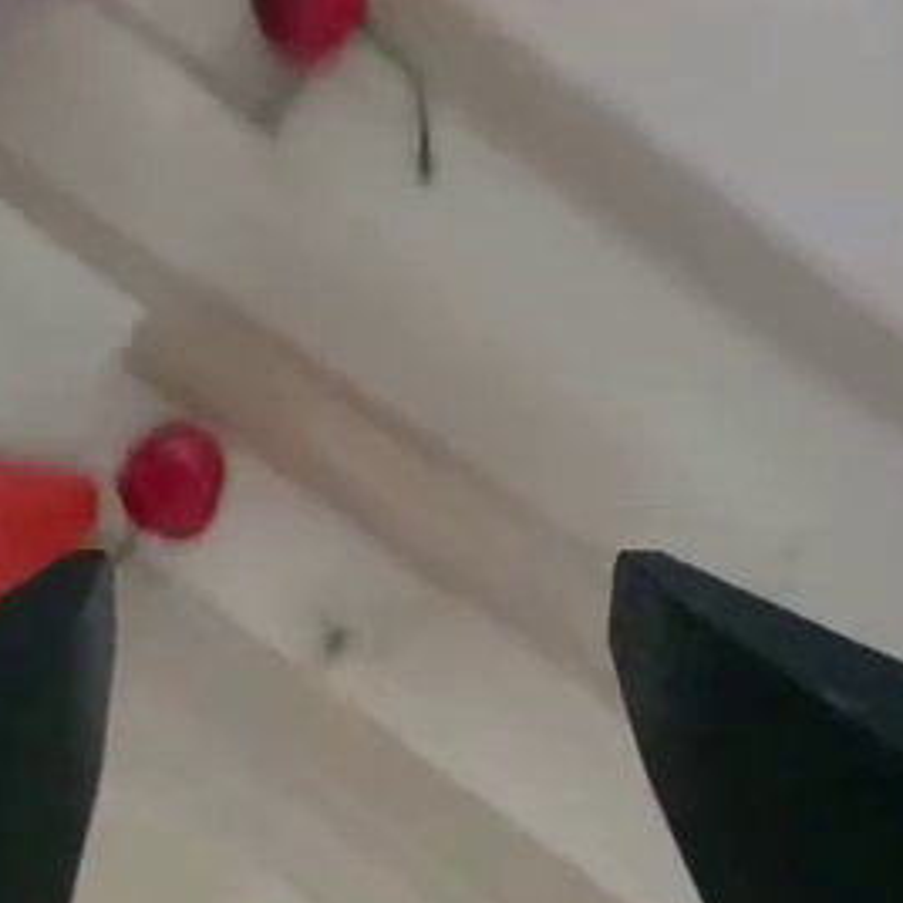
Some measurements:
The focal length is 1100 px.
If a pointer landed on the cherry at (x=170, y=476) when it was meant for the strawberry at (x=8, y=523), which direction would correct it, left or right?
Left.
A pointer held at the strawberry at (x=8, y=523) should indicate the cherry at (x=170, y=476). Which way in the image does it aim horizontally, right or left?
Right.
